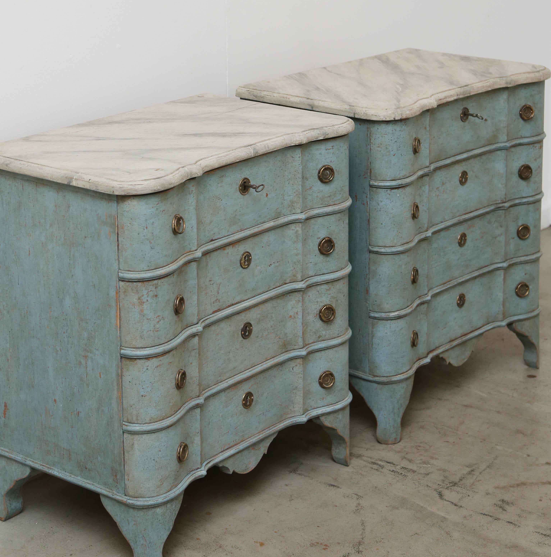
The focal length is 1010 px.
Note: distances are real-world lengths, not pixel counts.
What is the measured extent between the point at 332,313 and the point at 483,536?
2.35ft

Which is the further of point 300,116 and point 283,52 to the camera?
point 283,52

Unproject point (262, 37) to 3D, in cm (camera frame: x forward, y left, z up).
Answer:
(350, 5, 84)

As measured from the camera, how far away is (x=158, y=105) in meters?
2.96

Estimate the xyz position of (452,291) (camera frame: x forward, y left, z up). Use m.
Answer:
(3.28, -0.57, -0.04)

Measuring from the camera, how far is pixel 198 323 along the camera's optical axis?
8.16 ft

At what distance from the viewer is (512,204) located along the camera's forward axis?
3.40 m

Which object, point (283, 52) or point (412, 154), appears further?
point (283, 52)

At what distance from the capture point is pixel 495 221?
337 cm

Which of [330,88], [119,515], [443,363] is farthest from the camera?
[443,363]

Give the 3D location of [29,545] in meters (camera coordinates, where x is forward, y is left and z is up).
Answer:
(2.67, 0.65, -0.70)

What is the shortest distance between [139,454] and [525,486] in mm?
1190

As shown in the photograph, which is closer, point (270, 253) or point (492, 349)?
point (270, 253)

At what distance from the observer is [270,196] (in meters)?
2.60

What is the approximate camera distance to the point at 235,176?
2.49 metres

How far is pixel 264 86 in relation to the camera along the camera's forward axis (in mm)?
3087

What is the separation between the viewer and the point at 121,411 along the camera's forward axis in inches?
94.0

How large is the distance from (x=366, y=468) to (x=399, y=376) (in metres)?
0.30

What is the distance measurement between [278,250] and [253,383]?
1.19ft

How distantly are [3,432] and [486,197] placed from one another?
1.69m

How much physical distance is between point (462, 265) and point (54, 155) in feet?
4.76

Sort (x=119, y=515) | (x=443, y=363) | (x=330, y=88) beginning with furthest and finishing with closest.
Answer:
(x=443, y=363) → (x=330, y=88) → (x=119, y=515)

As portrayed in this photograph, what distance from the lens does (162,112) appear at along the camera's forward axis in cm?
287
